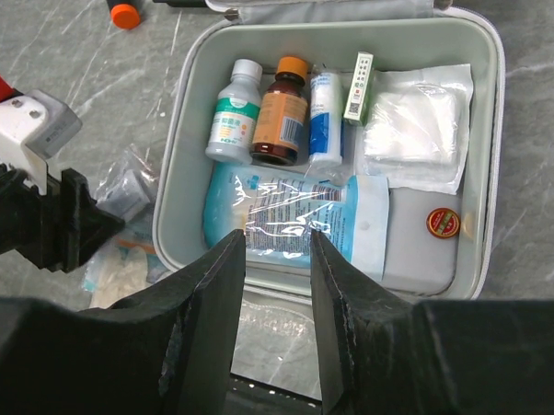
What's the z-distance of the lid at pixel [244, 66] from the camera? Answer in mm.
It's about 351 millimeters away.

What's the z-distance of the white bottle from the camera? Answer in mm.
It's about 339 millimeters away.

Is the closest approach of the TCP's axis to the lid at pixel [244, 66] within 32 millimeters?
no

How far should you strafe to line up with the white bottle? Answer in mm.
From here, 44 millimeters to the left.

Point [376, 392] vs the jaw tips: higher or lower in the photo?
Point [376, 392] is lower in the photo.

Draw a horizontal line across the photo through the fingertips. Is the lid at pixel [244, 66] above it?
Yes.

